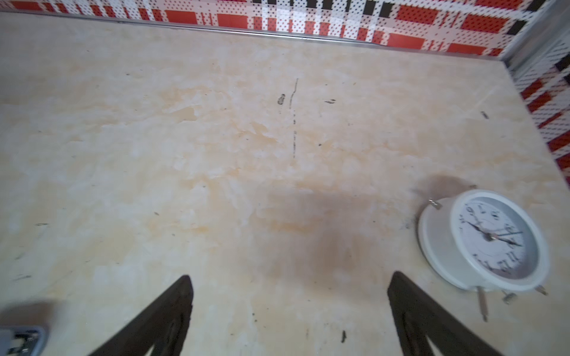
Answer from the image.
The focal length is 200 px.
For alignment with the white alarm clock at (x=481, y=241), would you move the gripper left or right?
right
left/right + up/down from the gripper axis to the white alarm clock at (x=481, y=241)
right: 17.6 centimetres, down: 4.5 centimetres
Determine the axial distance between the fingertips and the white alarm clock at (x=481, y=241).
7.1 centimetres
